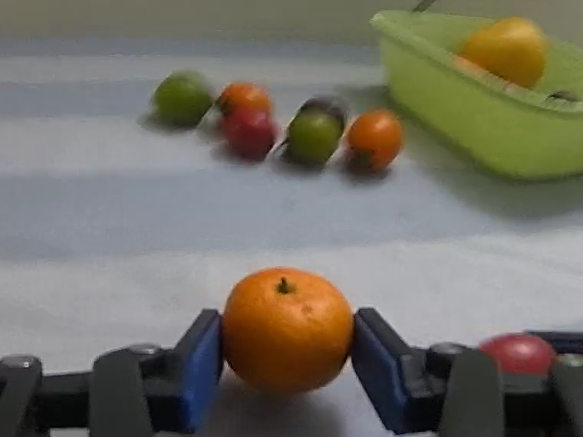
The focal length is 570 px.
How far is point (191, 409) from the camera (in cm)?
10.1
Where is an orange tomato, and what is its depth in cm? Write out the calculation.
Position in the image: (373, 139)
Edges: (368, 113), (382, 170)
Apparent size = √((382 − 368)² + (170 − 113)²) = 59 px
True size ≈ 3.0 cm
Depth = focal length × true size ÷ apparent size = 570 × 3.0 ÷ 59 = 29.0 cm
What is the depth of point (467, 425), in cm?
7.6
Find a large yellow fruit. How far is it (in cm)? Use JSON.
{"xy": [510, 49], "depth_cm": 37.4}
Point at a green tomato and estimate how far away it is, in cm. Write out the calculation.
Position in the image: (182, 97)
Edges: (162, 121), (203, 79)
Apparent size = √((203 − 162)² + (121 − 79)²) = 59 px
True size ≈ 3.2 cm
Depth = focal length × true size ÷ apparent size = 570 × 3.2 ÷ 59 = 30.9 cm
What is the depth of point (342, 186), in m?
0.274
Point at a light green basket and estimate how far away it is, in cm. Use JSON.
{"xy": [527, 136], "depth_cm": 28.2}
